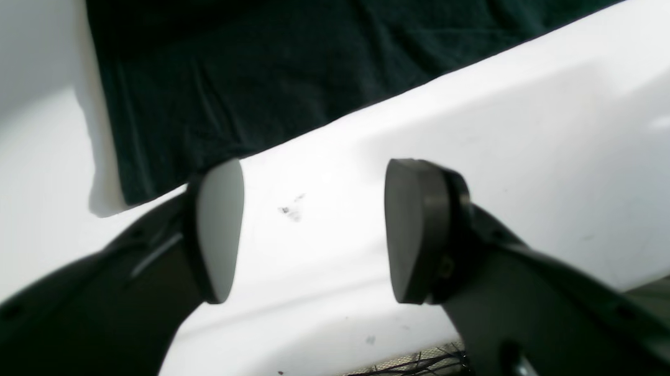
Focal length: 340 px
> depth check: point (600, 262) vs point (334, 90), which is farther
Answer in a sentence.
Point (334, 90) is more distant.
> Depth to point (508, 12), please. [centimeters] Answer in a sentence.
It's about 20.9 cm away.
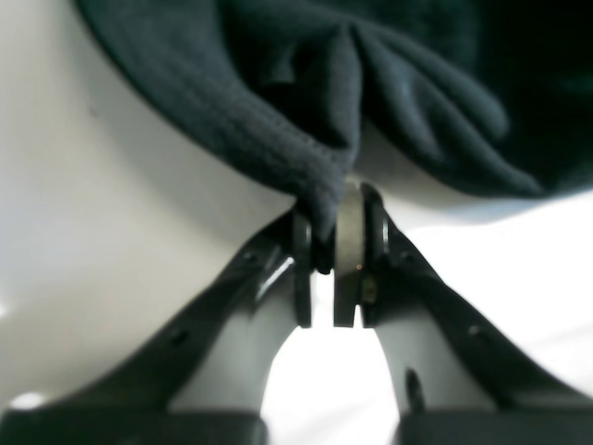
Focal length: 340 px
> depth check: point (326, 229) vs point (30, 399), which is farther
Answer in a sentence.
Point (30, 399) is more distant.
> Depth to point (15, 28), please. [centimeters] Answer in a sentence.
It's about 16.0 cm away.
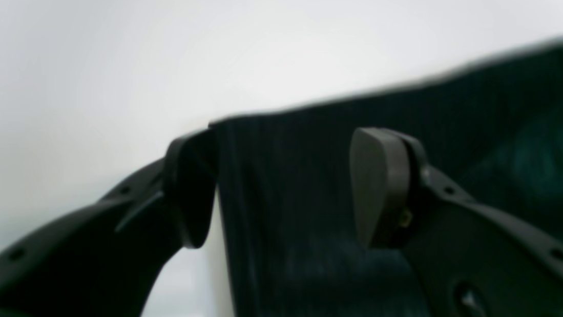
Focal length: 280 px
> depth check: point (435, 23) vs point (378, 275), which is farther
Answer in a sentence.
Point (435, 23) is more distant.
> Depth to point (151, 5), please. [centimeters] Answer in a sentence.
It's about 22.8 cm away.
